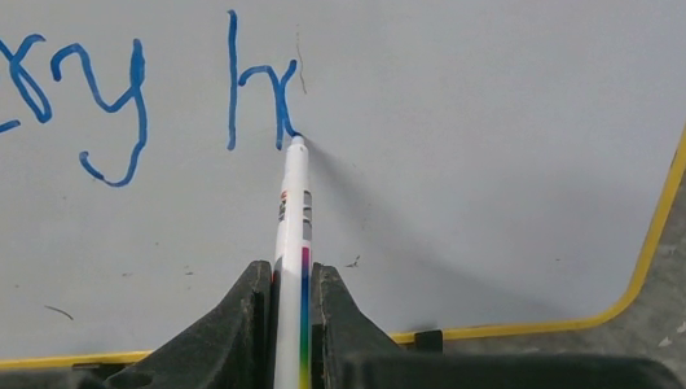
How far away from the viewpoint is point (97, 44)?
0.610 ft

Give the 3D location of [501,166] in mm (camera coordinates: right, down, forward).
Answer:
(62, -11, 226)

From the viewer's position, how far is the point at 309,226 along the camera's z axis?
161 mm

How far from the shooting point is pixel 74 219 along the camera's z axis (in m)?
0.219

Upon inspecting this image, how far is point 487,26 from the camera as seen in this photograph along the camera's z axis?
0.643 feet

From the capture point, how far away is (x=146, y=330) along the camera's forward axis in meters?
0.252

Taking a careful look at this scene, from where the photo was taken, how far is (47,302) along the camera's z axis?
239mm

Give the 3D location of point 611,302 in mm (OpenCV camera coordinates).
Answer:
(128, 52, 271)

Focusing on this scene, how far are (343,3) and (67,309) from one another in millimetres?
175

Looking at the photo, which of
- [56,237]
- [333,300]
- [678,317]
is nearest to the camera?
[333,300]

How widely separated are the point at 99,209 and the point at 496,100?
0.159 m

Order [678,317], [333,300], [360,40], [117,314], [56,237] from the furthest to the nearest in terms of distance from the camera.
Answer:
[678,317] > [117,314] > [56,237] > [360,40] > [333,300]

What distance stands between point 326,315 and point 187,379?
0.035 m

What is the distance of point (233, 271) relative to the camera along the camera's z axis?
0.241 metres

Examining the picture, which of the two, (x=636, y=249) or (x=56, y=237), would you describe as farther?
(x=636, y=249)

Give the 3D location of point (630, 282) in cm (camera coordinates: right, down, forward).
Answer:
(13.4, 4.1, 26.5)

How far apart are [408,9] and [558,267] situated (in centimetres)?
13.8

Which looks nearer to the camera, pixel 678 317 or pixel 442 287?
pixel 442 287

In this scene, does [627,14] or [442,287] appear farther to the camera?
[442,287]

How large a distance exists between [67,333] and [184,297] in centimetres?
5.8

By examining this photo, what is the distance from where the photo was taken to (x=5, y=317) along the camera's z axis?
24.0 centimetres

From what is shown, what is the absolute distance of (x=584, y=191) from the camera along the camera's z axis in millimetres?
236

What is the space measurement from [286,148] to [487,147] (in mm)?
78
